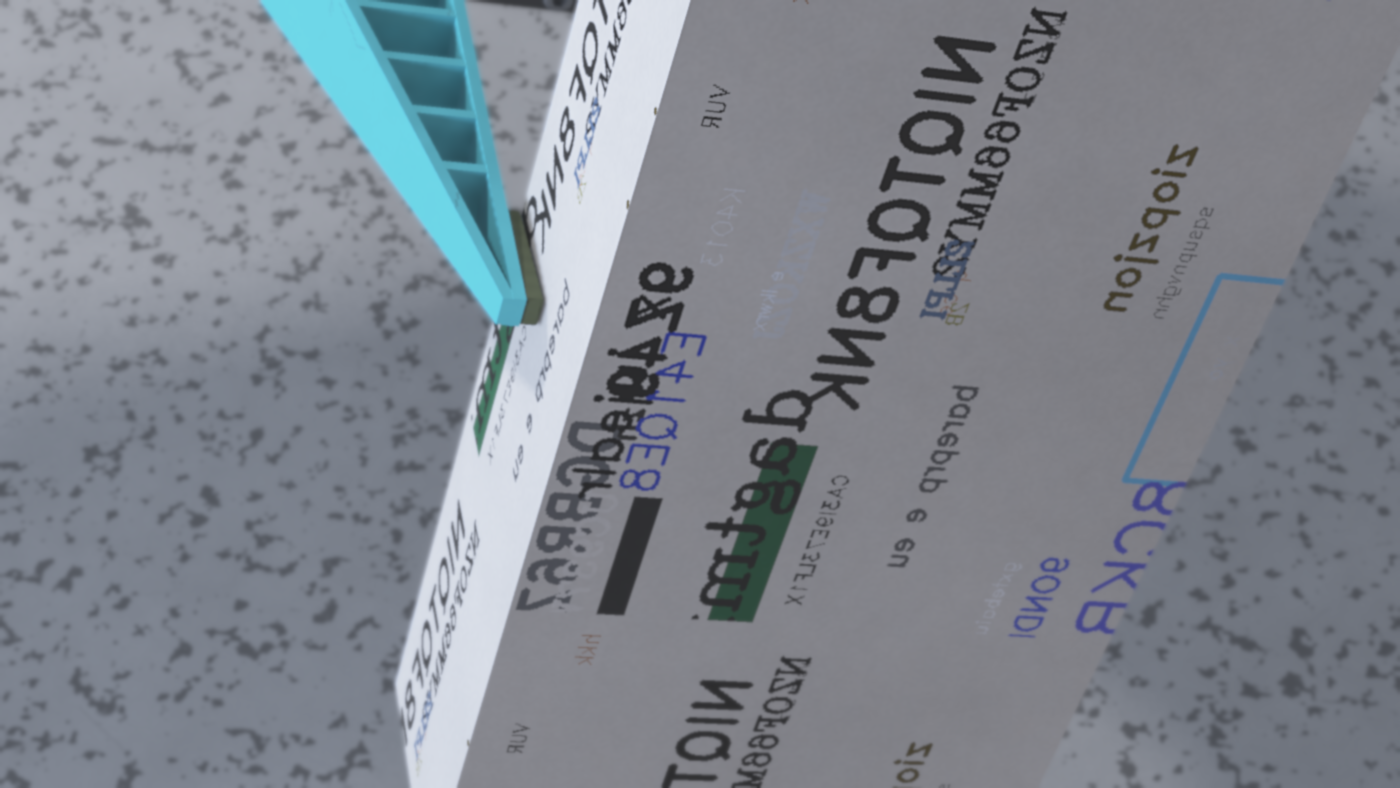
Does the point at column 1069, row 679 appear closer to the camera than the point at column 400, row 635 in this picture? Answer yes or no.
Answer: yes
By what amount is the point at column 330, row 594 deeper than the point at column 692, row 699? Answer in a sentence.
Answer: The extra depth of the point at column 330, row 594 over the point at column 692, row 699 is 19.5 cm.
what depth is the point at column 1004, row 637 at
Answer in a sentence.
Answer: From the lens, the point at column 1004, row 637 is about 35.9 cm away.
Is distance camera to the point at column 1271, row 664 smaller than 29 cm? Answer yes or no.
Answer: no
